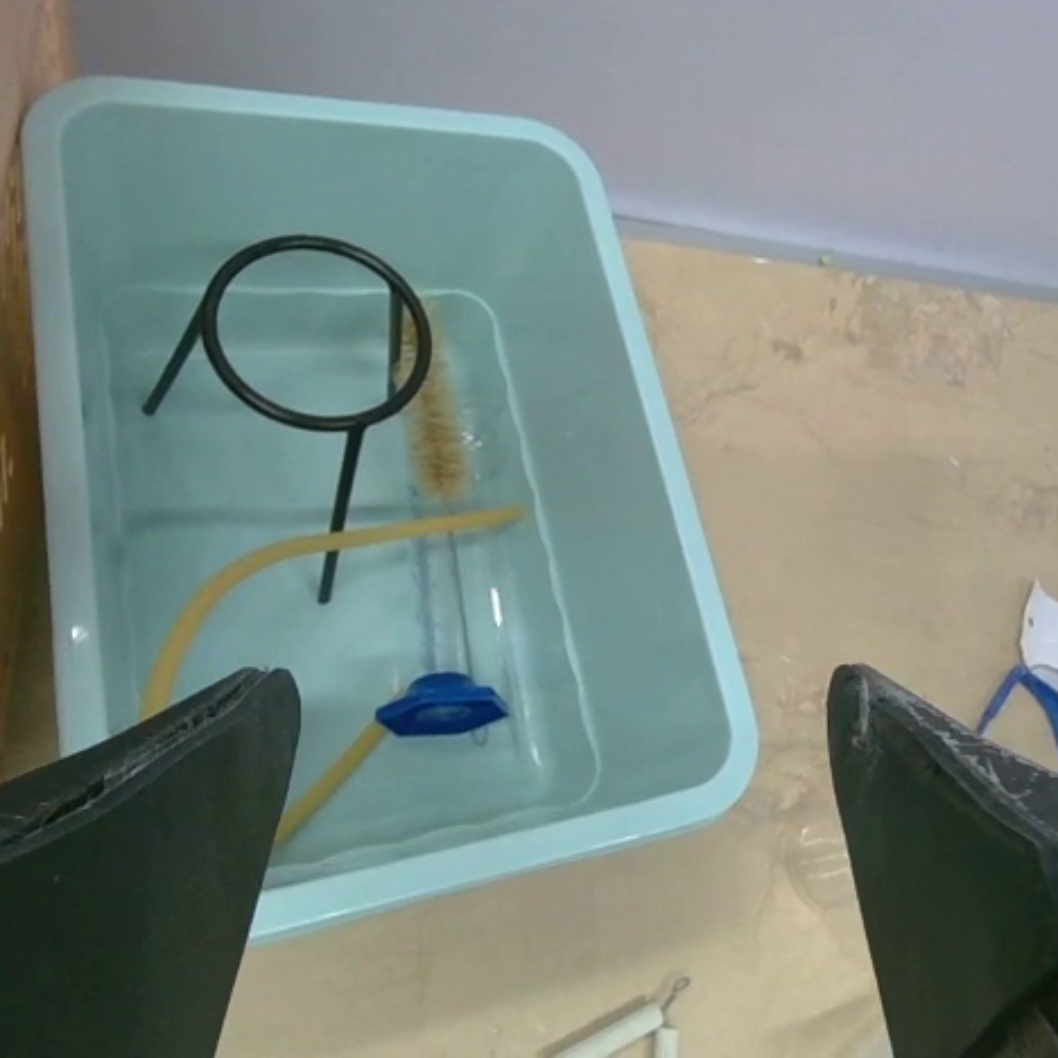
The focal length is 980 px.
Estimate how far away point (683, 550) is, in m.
0.357
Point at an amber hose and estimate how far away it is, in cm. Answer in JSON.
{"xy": [279, 554], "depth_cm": 36.5}
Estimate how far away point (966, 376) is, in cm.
68.2
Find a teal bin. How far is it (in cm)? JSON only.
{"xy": [665, 516], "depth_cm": 36.5}
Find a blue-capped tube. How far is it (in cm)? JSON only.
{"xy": [441, 701], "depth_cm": 40.5}
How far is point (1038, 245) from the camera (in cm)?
72.6
